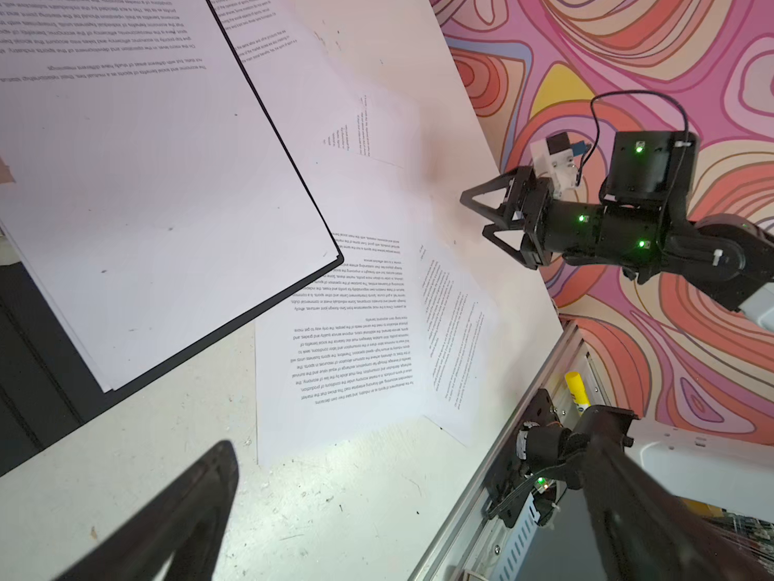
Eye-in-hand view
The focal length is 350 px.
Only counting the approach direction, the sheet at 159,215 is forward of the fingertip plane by 204 mm.
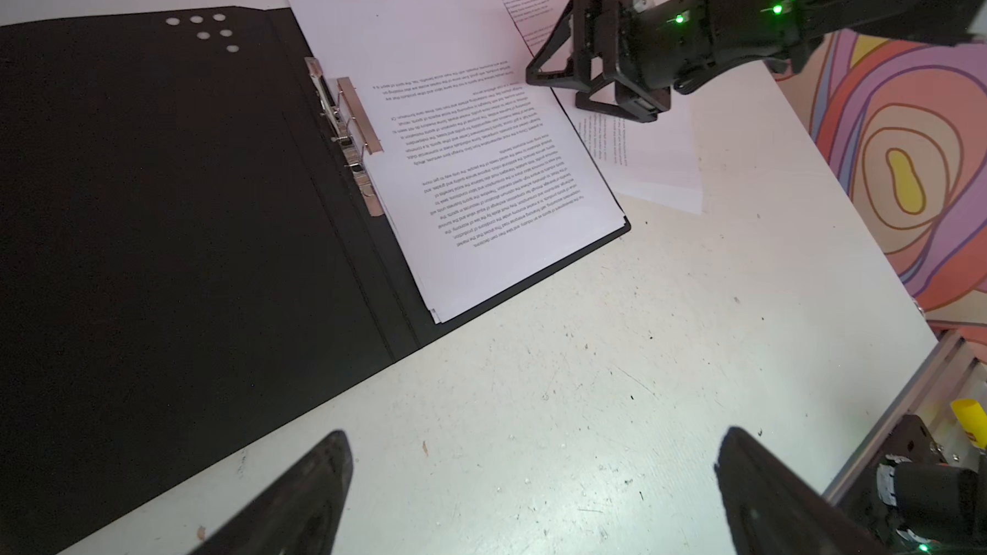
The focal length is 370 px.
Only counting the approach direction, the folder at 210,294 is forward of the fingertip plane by 141 mm.
